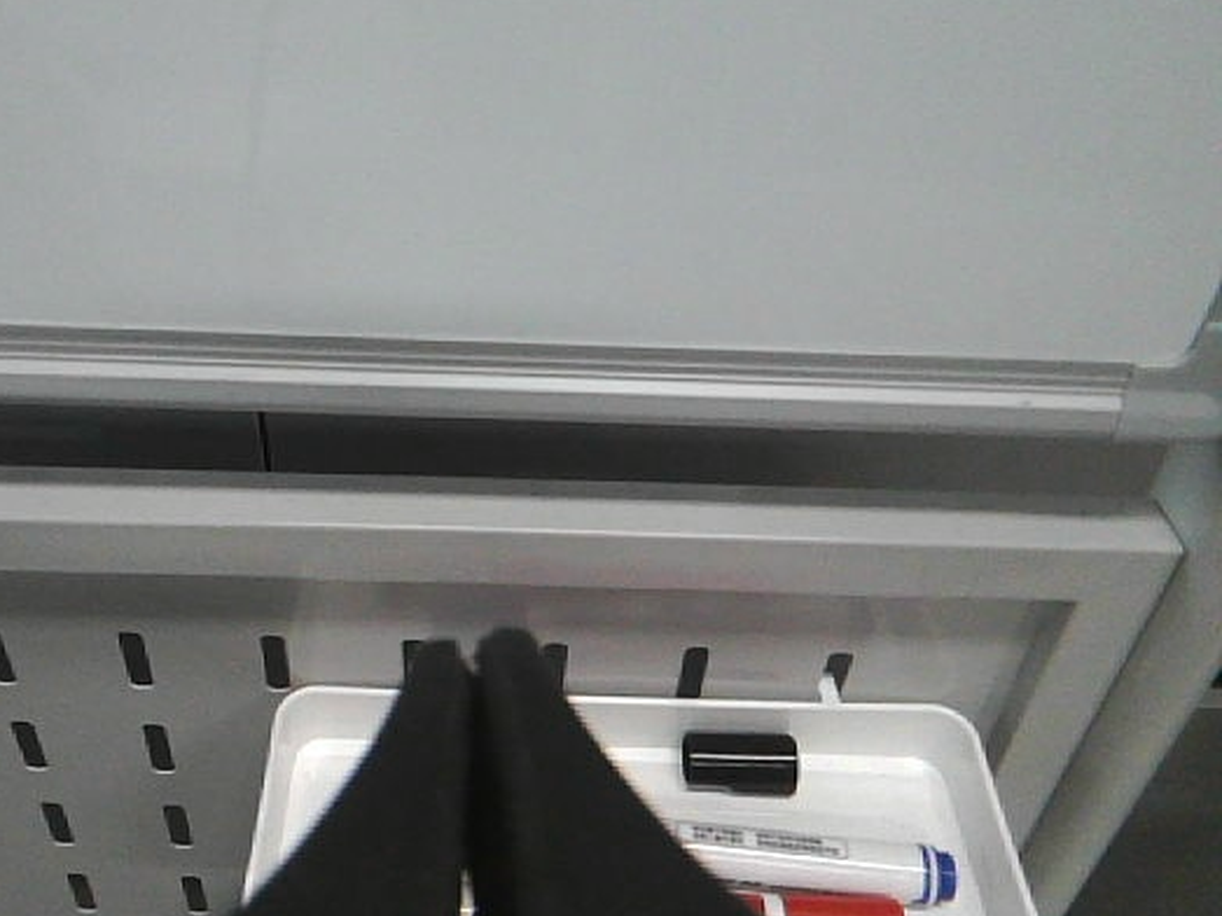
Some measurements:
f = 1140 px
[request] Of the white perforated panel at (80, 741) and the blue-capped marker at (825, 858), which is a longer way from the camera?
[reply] The white perforated panel.
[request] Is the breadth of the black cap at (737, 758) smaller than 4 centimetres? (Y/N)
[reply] Y.
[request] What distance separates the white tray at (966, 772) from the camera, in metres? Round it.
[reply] About 0.33 metres.
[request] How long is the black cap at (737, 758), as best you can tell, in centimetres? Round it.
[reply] About 3 centimetres.
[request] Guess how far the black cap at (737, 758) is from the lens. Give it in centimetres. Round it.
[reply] About 33 centimetres.
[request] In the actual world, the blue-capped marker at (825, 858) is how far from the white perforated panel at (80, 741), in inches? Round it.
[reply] About 9 inches.
